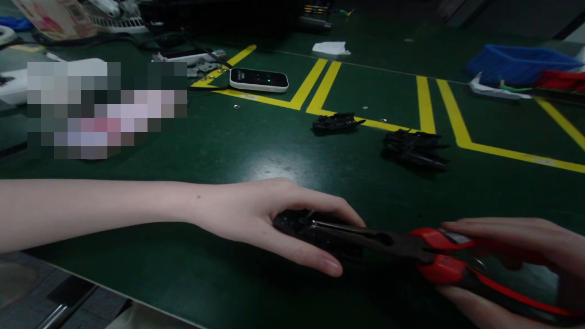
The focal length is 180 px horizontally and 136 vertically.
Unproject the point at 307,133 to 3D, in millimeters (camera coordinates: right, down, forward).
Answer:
(19, -56, 269)

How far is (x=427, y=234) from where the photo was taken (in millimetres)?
128

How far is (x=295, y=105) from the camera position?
1.021 ft

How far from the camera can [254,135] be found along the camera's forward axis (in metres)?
0.24

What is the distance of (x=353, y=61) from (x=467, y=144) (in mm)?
355

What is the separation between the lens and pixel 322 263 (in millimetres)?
103

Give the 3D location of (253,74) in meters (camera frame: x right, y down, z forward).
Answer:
(-0.070, -0.201, 0.319)

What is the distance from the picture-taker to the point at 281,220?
119mm

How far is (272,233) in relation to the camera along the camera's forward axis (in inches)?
4.33

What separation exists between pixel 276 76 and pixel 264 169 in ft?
0.81

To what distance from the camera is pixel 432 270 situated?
113 millimetres

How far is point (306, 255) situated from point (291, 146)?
0.17 m

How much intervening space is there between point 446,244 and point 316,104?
28.5cm

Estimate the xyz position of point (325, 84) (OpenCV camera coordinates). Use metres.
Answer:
(0.057, -0.199, 0.383)

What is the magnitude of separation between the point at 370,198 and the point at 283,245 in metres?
0.13

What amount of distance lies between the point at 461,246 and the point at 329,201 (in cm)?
8.3

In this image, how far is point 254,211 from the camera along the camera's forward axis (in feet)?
0.37

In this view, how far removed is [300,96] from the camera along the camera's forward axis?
0.34m
